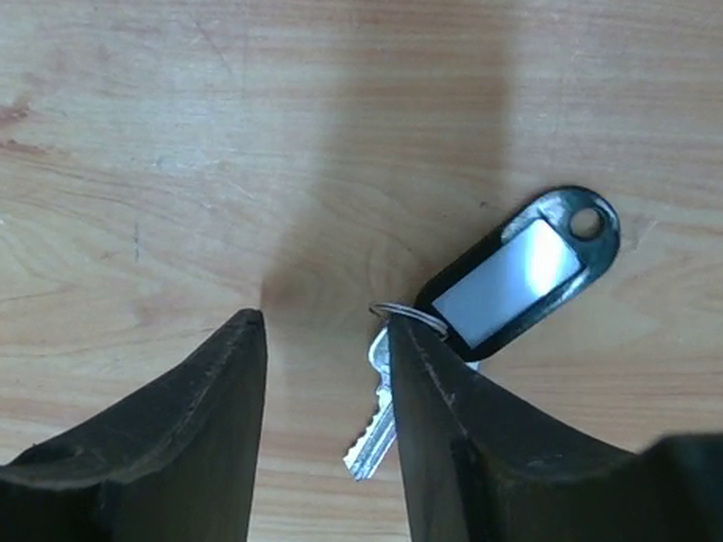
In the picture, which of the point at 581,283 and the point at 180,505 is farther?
the point at 581,283

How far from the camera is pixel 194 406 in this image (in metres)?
0.09

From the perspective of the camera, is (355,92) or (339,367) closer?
(355,92)

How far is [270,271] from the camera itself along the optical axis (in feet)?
0.50

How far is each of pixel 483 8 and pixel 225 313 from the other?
3.43 inches

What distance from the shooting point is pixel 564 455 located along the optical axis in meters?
0.07

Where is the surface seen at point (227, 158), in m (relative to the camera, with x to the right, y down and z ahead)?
(-0.028, -0.024, 0.140)

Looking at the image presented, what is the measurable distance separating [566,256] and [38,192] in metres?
0.12

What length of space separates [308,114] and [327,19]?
1.9cm

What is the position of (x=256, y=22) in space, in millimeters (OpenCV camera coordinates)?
(-20, -48, 127)

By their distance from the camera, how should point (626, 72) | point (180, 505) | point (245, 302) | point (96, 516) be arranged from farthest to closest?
point (245, 302)
point (626, 72)
point (180, 505)
point (96, 516)

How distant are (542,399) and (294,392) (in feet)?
0.20

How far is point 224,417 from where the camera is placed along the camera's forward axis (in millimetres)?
94

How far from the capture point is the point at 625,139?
0.13 m

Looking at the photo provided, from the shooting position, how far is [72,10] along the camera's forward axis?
12.9 centimetres

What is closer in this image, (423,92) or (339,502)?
(423,92)

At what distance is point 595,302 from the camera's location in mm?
149

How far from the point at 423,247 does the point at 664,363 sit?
0.06 m

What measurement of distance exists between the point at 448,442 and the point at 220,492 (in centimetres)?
3.2

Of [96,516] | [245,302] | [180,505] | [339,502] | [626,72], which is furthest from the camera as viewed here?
[339,502]

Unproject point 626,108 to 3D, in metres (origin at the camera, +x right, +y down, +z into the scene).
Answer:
(0.051, -0.031, 0.130)

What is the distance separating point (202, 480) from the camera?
3.18 inches

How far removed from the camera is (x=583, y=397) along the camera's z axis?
16.0 centimetres
